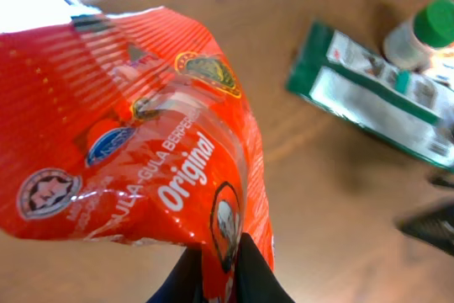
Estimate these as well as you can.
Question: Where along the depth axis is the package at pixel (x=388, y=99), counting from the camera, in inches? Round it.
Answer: 16 in.

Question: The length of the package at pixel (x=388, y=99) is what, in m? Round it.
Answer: 0.24 m.

